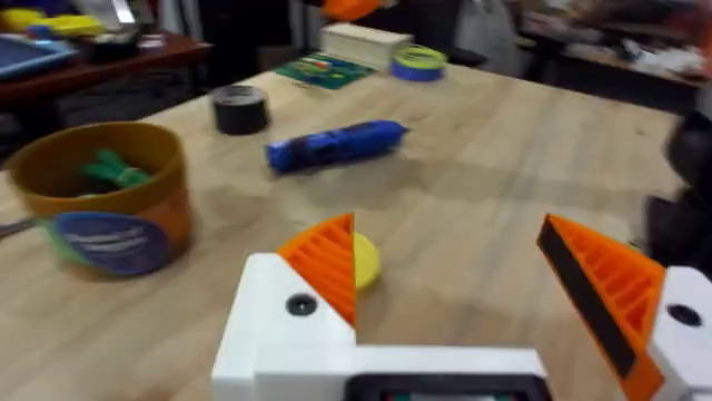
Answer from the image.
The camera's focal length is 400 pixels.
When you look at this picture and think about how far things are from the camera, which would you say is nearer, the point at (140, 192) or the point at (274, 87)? the point at (140, 192)
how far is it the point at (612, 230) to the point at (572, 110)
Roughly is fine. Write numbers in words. thirty-eight centimetres
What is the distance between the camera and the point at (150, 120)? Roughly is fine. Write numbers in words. sixty-four centimetres
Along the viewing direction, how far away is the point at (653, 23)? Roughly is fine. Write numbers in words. one hundred sixty-one centimetres
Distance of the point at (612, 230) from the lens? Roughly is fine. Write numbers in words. forty-seven centimetres
